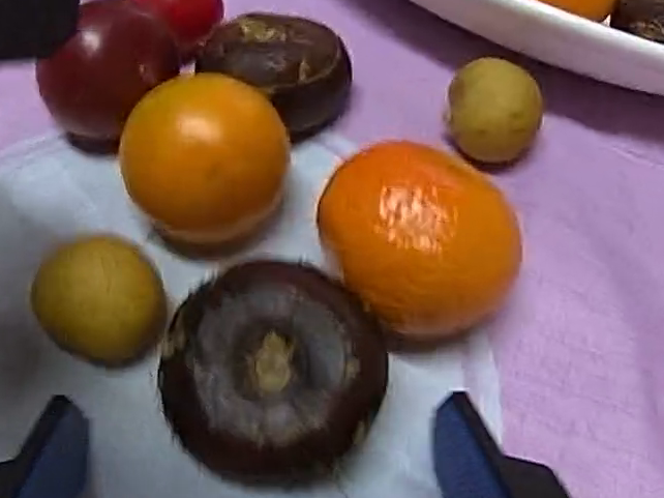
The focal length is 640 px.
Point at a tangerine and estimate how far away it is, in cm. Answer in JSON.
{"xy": [419, 240], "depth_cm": 11.5}
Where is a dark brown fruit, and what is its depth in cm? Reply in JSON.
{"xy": [272, 370], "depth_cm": 11.2}
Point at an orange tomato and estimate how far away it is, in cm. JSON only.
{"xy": [205, 157], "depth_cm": 12.9}
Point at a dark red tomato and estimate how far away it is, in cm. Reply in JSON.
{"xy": [107, 66], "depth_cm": 15.0}
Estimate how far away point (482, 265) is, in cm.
11.7
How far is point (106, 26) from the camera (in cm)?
15.1
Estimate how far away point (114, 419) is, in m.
0.123
